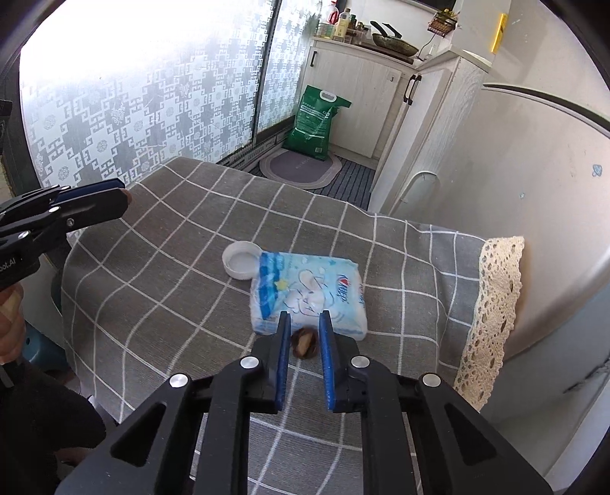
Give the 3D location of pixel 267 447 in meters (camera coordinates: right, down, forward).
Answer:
(-0.018, 0.096, 0.087)

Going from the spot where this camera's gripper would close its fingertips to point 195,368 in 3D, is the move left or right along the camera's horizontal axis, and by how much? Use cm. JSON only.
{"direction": "left", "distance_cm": 5.9}

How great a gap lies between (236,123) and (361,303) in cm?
91.6

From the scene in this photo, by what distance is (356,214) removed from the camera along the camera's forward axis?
21.3cm

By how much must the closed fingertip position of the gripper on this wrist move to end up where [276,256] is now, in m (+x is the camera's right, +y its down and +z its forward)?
(-0.020, -0.037, 0.029)

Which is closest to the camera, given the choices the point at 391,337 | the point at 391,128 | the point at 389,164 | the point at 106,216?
the point at 106,216

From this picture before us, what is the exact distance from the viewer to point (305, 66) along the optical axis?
1013 millimetres

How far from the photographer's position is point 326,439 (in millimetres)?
92

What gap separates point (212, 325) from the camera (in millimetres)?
134

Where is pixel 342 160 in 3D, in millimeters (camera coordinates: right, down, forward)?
(233, -590, 1342)

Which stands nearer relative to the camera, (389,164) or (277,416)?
(277,416)

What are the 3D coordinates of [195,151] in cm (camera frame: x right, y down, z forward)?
(-35.9, -34.9, 65.8)

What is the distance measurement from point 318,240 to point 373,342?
3.71 inches

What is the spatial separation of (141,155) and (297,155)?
3.119 feet

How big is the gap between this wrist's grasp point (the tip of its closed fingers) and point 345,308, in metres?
0.03

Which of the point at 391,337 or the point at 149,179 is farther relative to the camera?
the point at 149,179

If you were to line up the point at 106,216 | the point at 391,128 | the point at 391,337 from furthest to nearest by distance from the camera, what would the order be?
the point at 391,128 → the point at 391,337 → the point at 106,216

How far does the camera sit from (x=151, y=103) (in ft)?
1.27

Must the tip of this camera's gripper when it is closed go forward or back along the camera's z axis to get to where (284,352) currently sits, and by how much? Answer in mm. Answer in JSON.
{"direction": "back", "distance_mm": 42}

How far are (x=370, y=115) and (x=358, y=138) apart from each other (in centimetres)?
16.6

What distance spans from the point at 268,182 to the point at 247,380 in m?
0.19

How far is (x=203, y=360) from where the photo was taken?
0.11 meters

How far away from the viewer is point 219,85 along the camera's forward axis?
57.6 cm

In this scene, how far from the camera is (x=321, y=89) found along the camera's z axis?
108.7 cm

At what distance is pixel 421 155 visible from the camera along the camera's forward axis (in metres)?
0.44

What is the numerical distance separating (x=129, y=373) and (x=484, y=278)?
0.852ft

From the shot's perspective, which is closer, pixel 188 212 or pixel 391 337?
pixel 391 337
